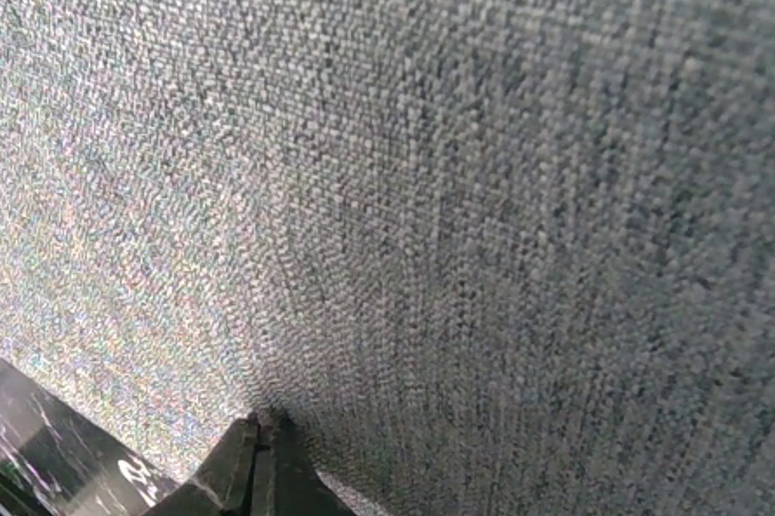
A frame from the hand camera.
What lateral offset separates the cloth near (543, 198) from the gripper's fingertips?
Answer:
Best guess: 0.032 meters to the right.
